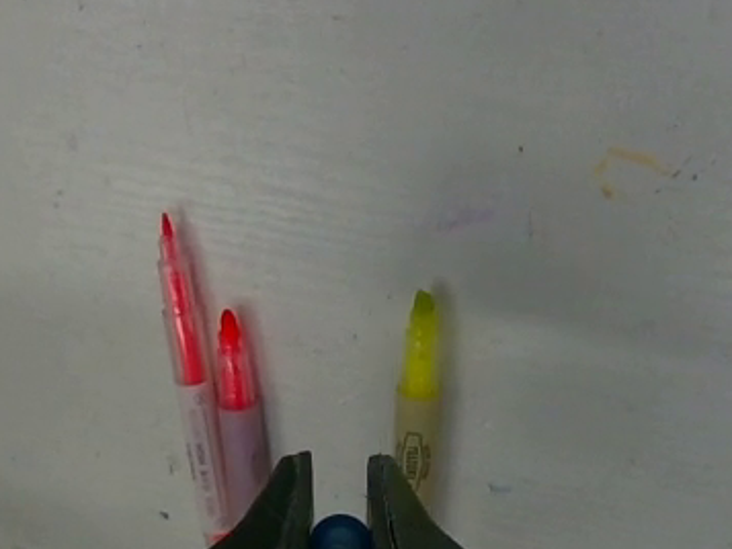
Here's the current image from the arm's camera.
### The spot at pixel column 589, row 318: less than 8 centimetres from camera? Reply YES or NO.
NO

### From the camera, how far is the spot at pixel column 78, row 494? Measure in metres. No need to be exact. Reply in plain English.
The spot at pixel column 78, row 494 has a depth from the camera of 0.25 metres.

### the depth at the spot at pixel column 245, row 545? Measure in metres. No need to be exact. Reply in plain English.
Relative to the camera, the spot at pixel column 245, row 545 sits at a depth of 0.09 metres.

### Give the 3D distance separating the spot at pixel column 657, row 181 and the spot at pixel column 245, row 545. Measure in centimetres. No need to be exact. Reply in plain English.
The real-world distance between the spot at pixel column 657, row 181 and the spot at pixel column 245, row 545 is approximately 12 centimetres.

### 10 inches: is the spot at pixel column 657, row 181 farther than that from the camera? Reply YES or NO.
NO

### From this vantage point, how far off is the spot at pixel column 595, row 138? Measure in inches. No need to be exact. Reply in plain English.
Looking through the camera, the spot at pixel column 595, row 138 is about 7 inches away.

